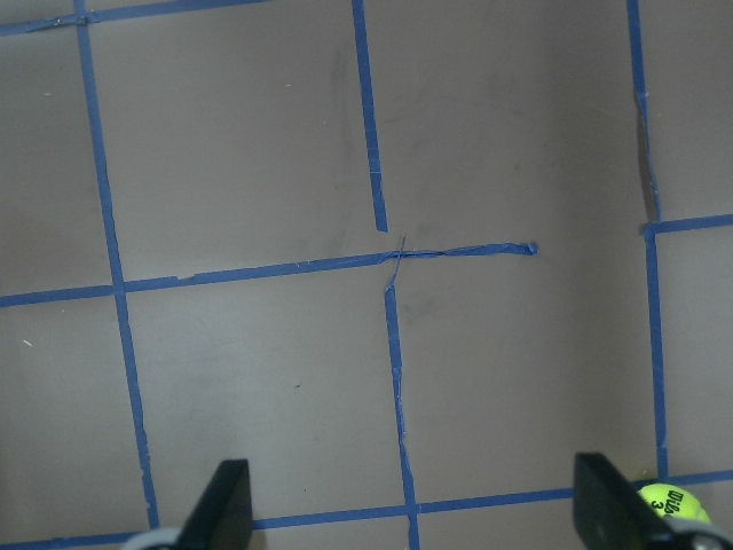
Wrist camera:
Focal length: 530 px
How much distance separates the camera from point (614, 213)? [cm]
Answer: 47.2cm
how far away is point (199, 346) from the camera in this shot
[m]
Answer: 0.488m
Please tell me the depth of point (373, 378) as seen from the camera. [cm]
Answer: 48.9cm
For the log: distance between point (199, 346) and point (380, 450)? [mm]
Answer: 193mm
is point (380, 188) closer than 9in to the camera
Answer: No
